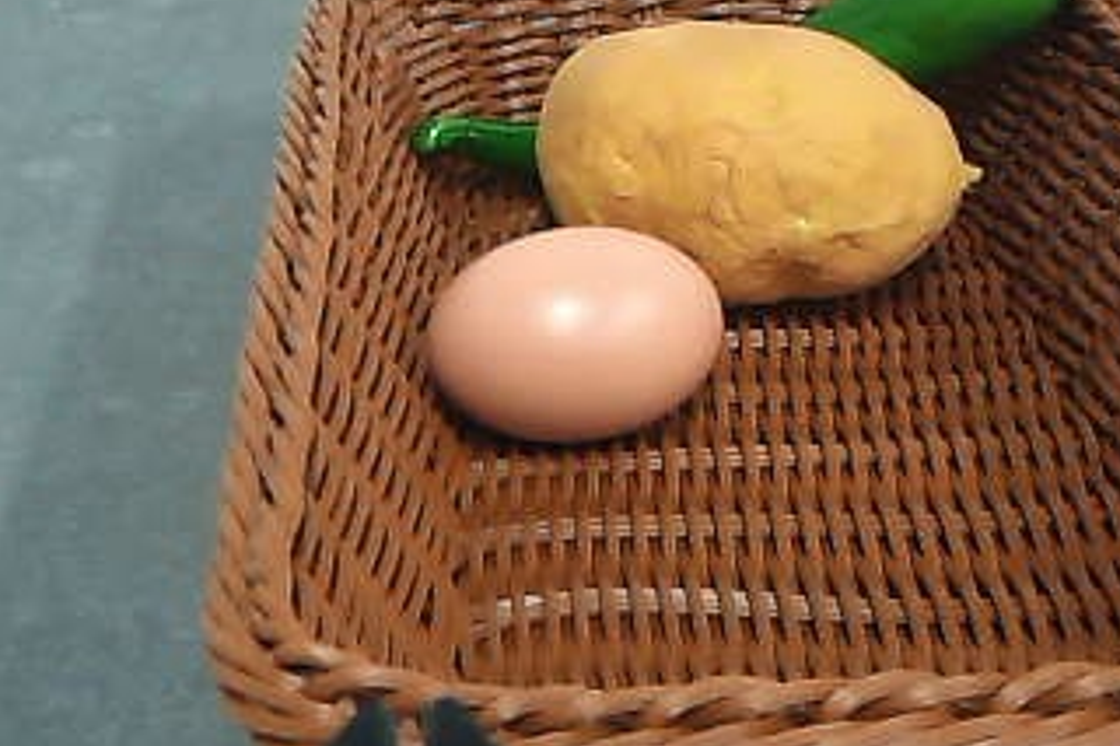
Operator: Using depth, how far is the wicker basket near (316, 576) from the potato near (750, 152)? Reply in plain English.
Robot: Just about 14.7 cm.
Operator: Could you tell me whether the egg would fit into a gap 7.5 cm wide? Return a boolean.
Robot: true
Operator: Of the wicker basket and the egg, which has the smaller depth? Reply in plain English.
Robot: The wicker basket is closer.
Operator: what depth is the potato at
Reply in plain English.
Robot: Around 32.9 cm.
